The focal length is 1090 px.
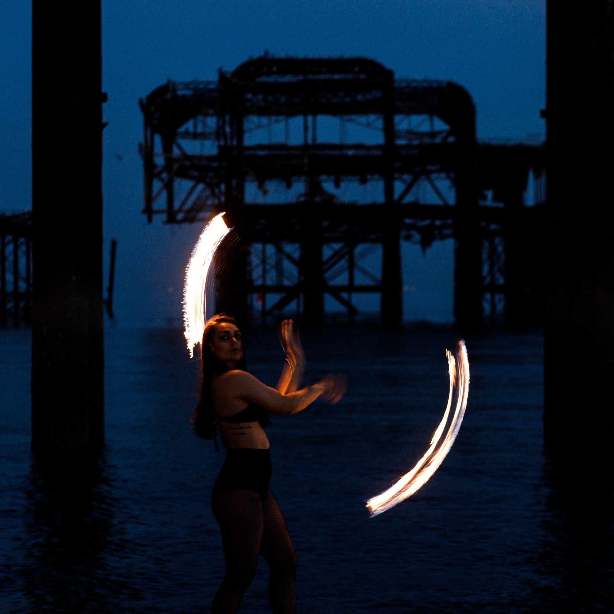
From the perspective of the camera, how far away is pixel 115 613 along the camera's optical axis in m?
7.11

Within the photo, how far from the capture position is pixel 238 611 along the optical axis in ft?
23.3

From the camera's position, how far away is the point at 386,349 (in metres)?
44.2

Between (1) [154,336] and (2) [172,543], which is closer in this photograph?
(2) [172,543]

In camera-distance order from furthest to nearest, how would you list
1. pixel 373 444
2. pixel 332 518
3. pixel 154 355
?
pixel 154 355
pixel 373 444
pixel 332 518

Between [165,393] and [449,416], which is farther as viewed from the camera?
[165,393]

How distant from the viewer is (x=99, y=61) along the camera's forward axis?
46.8 feet

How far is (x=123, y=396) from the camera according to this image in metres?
24.1

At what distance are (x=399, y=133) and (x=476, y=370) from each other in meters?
40.2

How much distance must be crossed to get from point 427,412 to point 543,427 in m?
4.46

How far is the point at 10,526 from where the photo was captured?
32.6 ft

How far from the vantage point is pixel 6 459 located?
562 inches

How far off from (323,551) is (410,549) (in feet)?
2.41

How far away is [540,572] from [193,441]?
8915 millimetres

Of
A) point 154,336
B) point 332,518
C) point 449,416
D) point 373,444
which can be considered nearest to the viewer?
point 332,518

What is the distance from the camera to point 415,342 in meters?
51.1

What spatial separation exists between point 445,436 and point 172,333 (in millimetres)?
50302

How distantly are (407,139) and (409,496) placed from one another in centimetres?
5896

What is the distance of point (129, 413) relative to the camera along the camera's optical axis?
20.3m

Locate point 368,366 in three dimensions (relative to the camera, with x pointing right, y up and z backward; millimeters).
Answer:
(1894, -1837, -33688)

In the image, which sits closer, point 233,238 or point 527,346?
point 233,238

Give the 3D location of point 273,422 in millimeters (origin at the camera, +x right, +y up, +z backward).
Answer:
(-622, -2146, -20172)

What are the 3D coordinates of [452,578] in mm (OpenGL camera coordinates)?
(1077, -2005, -8055)
